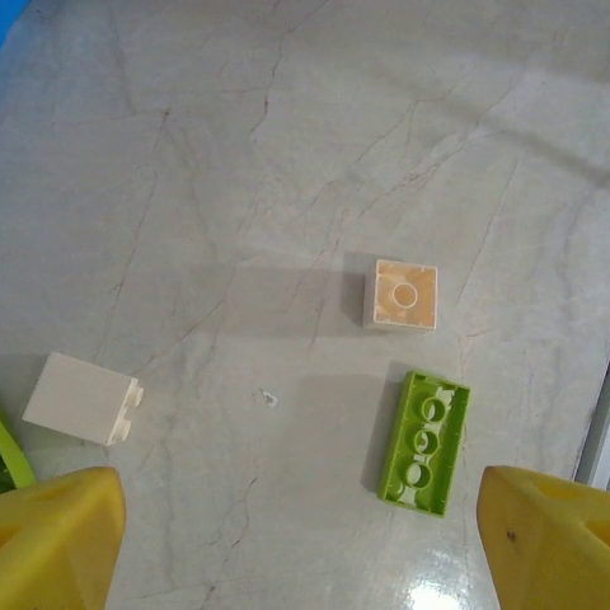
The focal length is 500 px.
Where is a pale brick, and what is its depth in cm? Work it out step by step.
Pixel: (84, 398)
Opposite edges: (73, 436), (96, 364)
Span in pixels = √((96 − 73)² + (436 − 364)²) = 76 px
Real span ≈ 3.2 cm
Depth = focal length × real span / span in pixels = 500 × 3.2 / 76 = 21.1 cm
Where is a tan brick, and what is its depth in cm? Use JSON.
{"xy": [403, 294], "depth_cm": 24.3}
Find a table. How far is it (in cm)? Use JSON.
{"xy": [278, 191], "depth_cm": 26.7}
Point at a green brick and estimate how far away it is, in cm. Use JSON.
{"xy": [422, 441], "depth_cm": 24.5}
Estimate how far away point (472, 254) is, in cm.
27.6
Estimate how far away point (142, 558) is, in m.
0.223
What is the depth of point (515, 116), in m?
0.299
